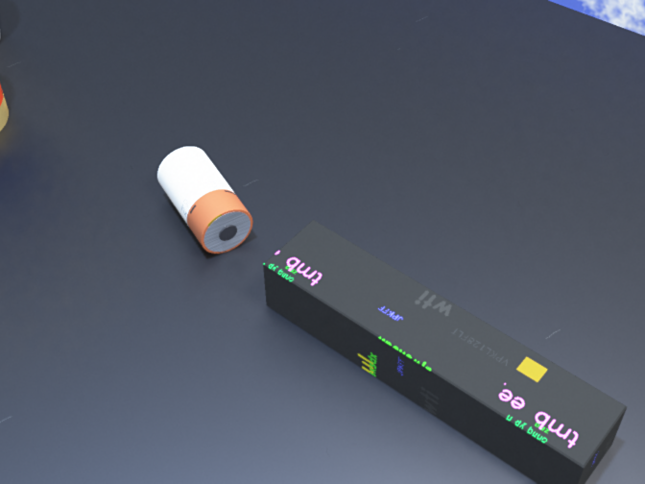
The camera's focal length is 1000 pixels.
Operator: Need the farther of the battery at <204, 200> and the box at <443, 357> from the camera.
(A) the box (B) the battery
Robot: B
Operator: Is pixel <75, 372> or pixel <631, 98> the nearer one?
(A) pixel <631, 98> (B) pixel <75, 372>
Robot: B
Operator: Give me the range from the camera to pixel <322, 40>.
(A) 42.8cm (B) 72.1cm
Robot: B
